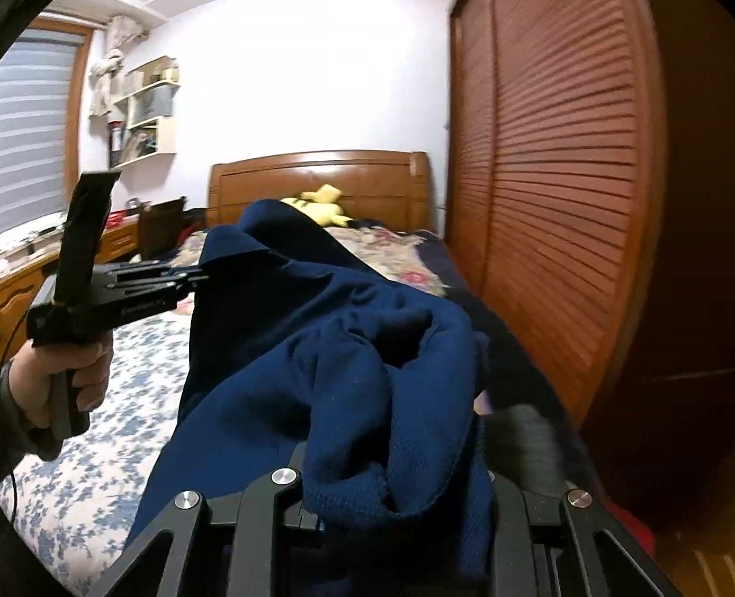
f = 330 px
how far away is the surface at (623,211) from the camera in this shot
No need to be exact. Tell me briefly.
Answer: 0.4 m or so.
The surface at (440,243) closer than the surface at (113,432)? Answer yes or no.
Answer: No.
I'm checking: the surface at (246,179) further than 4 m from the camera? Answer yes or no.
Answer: No.
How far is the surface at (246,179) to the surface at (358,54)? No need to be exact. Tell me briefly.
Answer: Roughly 1.1 m in a straight line.
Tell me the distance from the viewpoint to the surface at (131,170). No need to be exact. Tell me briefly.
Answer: I'd say 2.0 m.
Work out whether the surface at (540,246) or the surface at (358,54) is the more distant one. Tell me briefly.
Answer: I'd go with the surface at (358,54).
